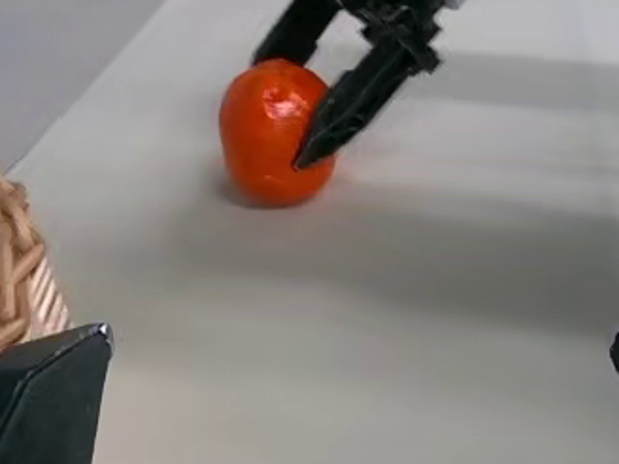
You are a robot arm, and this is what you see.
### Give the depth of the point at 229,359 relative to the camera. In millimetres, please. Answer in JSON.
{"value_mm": 314}

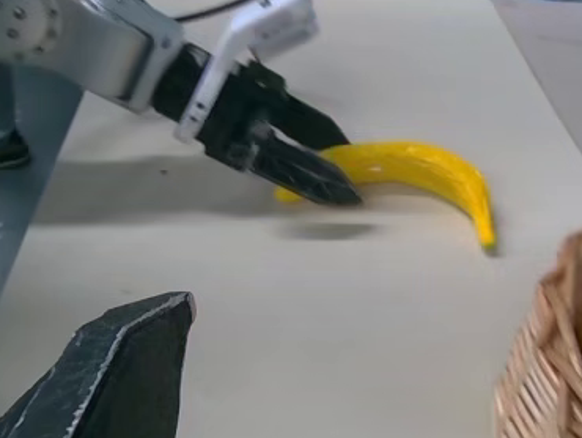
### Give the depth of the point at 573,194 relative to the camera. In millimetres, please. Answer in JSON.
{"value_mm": 434}

